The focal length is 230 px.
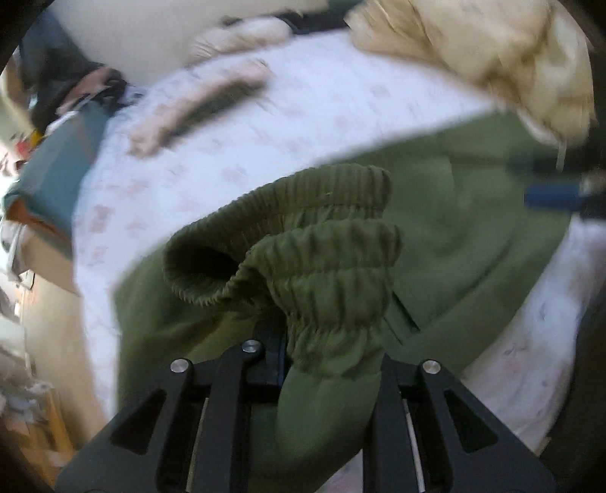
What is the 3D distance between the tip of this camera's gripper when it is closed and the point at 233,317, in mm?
46

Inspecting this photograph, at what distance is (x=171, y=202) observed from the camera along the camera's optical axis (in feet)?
1.052

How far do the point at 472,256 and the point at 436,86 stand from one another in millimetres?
459

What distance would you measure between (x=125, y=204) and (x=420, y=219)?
476mm

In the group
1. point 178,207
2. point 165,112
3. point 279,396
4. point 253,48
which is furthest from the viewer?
point 253,48

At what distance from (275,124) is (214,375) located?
404 millimetres

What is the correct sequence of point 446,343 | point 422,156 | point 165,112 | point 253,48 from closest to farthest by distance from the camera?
point 446,343, point 422,156, point 165,112, point 253,48

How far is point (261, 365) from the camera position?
2.84 inches

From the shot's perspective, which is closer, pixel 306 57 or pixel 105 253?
pixel 105 253

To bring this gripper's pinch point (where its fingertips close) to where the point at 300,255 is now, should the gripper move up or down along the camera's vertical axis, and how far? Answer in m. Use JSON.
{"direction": "up", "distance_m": 0.031}

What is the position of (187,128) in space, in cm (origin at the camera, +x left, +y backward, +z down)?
(24.4, -40.0, -23.9)

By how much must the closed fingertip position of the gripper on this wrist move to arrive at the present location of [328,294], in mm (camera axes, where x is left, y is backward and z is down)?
(-7, 62, -19)

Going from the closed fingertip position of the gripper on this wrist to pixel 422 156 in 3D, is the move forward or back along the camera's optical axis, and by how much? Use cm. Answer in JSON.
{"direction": "forward", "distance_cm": 12.9}

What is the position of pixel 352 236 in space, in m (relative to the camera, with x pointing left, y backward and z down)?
(-0.015, -0.071, -0.002)

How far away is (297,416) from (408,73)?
675mm

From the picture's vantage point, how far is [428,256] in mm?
195

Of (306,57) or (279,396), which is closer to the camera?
(279,396)

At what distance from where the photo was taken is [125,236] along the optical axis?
0.301m

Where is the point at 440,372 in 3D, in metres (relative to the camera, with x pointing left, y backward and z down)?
(-0.046, -0.060, 0.043)

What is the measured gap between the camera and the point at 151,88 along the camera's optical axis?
0.876m

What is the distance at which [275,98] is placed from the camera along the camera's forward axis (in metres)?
0.427

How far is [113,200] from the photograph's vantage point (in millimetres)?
346

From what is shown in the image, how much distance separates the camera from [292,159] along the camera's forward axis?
1.058 feet

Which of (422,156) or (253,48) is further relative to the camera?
(253,48)

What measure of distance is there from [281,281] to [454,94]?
0.572 m

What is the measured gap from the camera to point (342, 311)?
69 millimetres

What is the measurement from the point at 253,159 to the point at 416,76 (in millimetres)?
468
